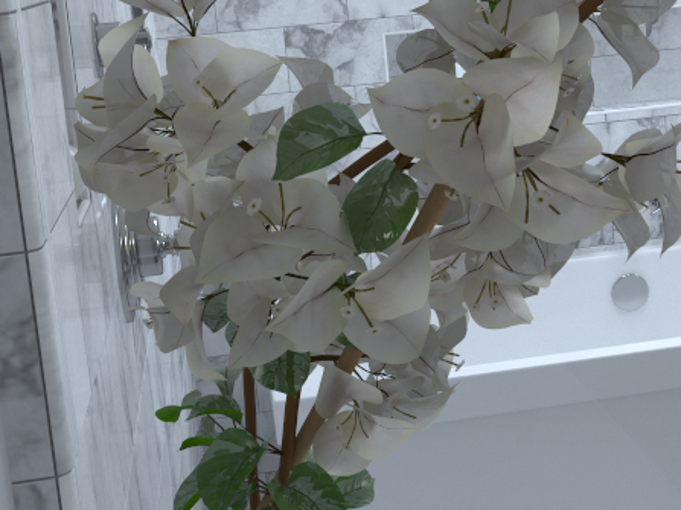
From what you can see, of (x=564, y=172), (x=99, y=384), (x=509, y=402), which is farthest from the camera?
(x=509, y=402)

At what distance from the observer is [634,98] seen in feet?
16.8

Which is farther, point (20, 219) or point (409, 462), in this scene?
point (409, 462)

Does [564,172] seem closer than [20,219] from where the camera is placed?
Yes

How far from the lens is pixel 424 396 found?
0.68m

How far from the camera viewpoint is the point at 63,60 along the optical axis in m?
4.19

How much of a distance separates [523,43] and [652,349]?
374cm

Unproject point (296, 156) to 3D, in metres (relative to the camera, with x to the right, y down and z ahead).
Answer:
(-0.02, -0.04, 0.55)

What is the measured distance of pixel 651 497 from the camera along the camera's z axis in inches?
156

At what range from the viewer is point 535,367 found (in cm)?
422

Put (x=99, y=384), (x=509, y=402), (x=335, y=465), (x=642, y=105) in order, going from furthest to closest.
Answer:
(x=642, y=105) > (x=509, y=402) > (x=99, y=384) > (x=335, y=465)

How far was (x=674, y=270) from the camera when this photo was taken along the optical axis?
4.77 meters

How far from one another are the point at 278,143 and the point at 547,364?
374cm

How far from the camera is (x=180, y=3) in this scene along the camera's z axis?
547mm

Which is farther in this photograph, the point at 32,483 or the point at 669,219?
the point at 32,483

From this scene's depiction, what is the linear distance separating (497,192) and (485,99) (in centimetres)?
4

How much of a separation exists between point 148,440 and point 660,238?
2.01 m

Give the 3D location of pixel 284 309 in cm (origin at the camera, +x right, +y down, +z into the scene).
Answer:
(-2, 2, 56)

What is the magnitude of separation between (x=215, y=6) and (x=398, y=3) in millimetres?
768

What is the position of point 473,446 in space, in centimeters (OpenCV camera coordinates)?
(41, 60, 424)

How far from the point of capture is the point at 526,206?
19.8 inches

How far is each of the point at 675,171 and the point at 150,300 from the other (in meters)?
0.23

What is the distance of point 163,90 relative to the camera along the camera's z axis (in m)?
0.61
